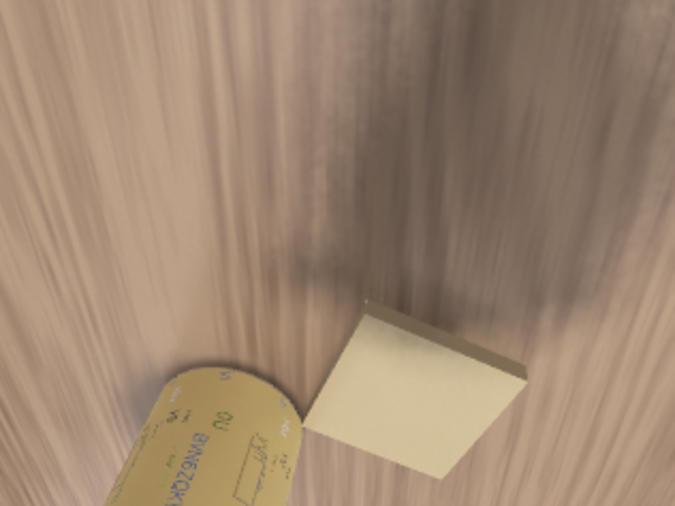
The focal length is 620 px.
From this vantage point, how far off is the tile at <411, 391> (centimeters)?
19.3 cm

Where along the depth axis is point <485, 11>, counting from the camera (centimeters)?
14.4 cm

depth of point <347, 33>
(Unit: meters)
0.150 m

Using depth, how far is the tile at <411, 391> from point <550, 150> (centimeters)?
8.2 cm

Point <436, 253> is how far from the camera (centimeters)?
17.5 cm

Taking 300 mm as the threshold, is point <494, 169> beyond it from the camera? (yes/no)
No

